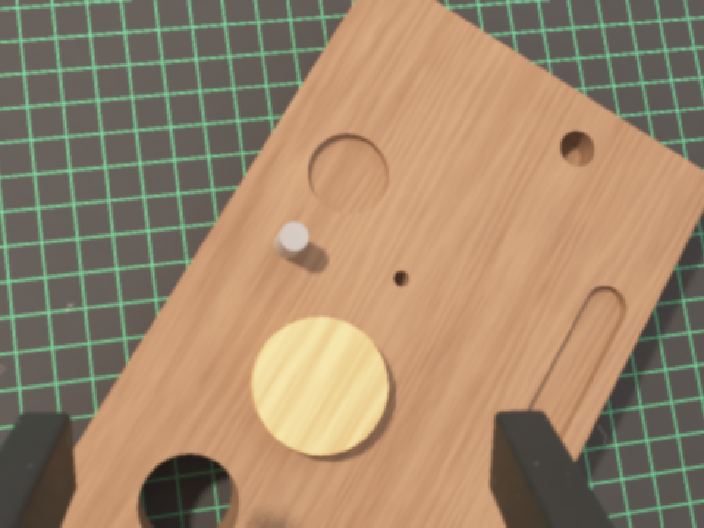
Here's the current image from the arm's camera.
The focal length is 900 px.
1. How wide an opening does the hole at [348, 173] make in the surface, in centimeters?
2.6 cm
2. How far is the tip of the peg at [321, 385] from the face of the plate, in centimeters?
0.8 cm
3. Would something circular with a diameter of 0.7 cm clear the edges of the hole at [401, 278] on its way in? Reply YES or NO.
NO
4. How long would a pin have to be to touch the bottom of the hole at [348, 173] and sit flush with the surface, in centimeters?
0.3 cm
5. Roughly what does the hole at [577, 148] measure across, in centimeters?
1.2 cm
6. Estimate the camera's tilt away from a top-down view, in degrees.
14°
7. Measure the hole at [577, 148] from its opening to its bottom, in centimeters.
1.1 cm
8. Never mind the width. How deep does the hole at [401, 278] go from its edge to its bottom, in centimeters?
0.8 cm
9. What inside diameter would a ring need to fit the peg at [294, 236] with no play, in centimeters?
0.8 cm
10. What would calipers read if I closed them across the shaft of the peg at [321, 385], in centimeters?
4.0 cm
